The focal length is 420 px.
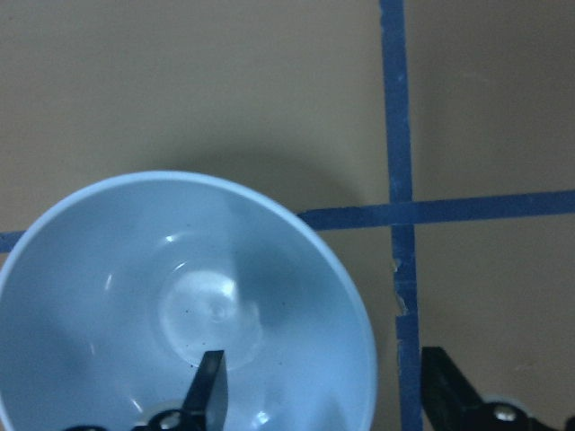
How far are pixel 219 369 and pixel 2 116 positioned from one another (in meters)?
0.152

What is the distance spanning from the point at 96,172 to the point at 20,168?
3.7cm

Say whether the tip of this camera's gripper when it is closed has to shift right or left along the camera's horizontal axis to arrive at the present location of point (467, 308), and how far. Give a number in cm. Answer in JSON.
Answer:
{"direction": "right", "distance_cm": 6.6}

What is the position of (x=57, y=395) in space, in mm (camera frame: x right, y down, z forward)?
(-90, 69, 160)

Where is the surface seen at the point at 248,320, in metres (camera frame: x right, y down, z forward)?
(-0.018, 0.046, 0.185)

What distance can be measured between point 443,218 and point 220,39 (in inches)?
4.81

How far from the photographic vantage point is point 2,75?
186mm

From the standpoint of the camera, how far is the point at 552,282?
179 millimetres

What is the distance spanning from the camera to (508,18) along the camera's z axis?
0.168 meters

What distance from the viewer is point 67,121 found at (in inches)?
7.36

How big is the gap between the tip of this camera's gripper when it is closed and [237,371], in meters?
0.047

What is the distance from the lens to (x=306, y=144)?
180 millimetres

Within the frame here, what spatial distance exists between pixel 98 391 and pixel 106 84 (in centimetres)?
13.1

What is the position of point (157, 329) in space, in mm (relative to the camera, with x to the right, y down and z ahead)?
(-59, 50, 187)

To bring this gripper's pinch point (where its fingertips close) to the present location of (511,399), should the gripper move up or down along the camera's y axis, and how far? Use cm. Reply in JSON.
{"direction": "down", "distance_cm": 2.4}

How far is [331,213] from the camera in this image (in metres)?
0.182

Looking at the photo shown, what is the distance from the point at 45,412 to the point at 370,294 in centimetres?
13.7

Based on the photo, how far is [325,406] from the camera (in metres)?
0.164

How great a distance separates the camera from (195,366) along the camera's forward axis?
0.449ft

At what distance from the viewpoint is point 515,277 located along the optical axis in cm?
18.0

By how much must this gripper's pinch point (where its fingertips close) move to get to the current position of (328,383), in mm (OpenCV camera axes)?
(3, 9, 5)

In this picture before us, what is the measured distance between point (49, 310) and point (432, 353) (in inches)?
5.59
